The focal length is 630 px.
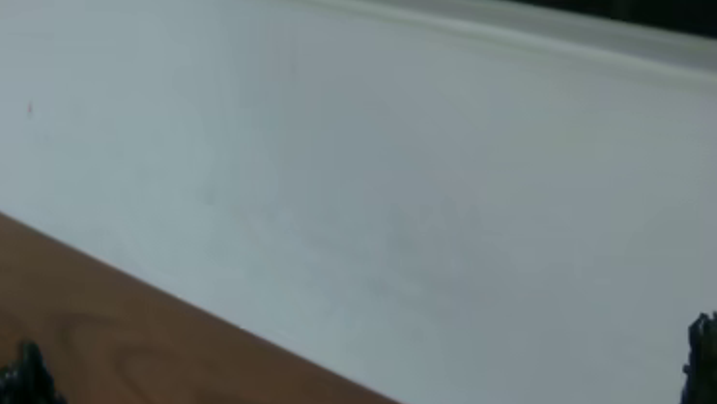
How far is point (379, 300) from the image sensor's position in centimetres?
59.0

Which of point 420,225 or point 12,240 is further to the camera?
point 12,240

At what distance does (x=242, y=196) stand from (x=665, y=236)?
38.2 cm

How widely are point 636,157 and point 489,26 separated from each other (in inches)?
5.48

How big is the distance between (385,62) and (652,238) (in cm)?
24.1

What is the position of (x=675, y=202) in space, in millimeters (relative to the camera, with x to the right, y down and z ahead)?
(221, 0, 435)

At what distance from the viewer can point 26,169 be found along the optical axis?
79.6 centimetres

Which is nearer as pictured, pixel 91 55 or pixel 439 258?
pixel 439 258

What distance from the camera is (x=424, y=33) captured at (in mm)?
480

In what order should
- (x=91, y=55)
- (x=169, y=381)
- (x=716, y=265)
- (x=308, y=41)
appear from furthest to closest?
(x=91, y=55), (x=169, y=381), (x=308, y=41), (x=716, y=265)

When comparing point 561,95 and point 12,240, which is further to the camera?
point 12,240

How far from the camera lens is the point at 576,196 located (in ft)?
1.53

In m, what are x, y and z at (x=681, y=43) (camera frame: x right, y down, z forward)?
(0.225, -0.110, 0.430)

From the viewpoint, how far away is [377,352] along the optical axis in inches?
24.12

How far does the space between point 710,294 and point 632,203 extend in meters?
0.08

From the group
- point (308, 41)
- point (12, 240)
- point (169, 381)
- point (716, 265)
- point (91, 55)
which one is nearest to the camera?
point (716, 265)

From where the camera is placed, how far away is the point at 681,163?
424mm

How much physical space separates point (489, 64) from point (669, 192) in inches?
6.09

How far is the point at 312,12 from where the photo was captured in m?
0.52

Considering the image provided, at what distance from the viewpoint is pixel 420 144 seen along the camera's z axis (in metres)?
0.51

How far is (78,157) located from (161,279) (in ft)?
0.57

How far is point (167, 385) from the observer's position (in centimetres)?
59.9

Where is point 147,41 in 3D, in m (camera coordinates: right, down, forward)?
(-0.211, -0.161, 0.621)
